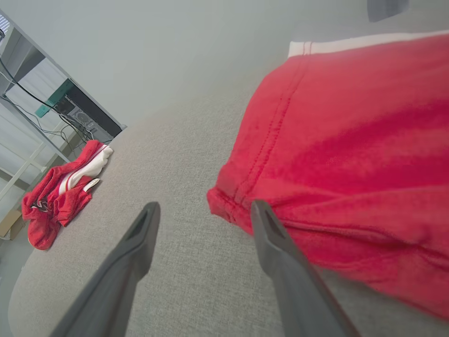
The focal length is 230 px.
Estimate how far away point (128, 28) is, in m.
0.643
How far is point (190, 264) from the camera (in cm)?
17.9
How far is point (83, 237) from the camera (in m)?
0.320
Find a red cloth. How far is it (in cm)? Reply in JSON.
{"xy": [368, 150], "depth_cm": 10.6}
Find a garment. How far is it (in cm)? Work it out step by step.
Location: (58, 198)
Edge pixels: (46, 174), (83, 207)
Apparent size = √((83 - 46)² + (207 - 174)²) = 50 px
True size ≈ 8.2 cm
Depth = focal length · true size / apparent size = 230 · 8.2 / 50 = 37.7 cm
